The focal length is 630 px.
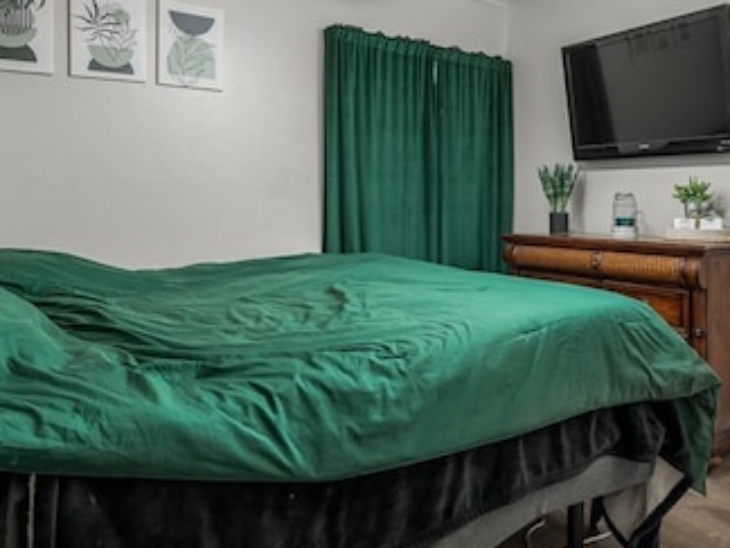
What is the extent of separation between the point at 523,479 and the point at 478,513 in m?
0.15

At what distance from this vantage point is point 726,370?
2630mm

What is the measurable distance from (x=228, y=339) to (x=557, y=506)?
3.18 ft

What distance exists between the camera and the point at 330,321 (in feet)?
5.76

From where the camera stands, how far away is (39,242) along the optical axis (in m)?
3.12

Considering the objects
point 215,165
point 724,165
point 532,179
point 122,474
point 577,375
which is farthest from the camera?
point 532,179

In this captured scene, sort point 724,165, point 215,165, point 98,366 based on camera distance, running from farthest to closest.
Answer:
point 215,165
point 724,165
point 98,366

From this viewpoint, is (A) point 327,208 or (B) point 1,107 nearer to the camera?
(B) point 1,107

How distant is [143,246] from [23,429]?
2.43 m

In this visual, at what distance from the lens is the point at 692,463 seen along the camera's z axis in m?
1.76

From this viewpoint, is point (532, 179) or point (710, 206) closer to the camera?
point (710, 206)

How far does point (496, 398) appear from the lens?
146cm

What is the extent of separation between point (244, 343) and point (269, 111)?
227 centimetres

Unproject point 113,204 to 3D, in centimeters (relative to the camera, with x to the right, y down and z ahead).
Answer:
(-116, -34, 324)

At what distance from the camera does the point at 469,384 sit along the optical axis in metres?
1.43

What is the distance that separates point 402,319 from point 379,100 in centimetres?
237

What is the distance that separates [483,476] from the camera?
1.51 metres

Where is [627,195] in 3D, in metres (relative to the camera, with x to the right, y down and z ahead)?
(1.50, -0.45, 3.38)

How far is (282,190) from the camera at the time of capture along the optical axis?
3.62m

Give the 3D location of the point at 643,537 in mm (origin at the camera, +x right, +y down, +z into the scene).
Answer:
(842, 793, 1827)

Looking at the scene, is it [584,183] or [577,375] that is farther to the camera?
[584,183]

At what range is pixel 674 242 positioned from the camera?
2.64m

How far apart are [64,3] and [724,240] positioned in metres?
3.21
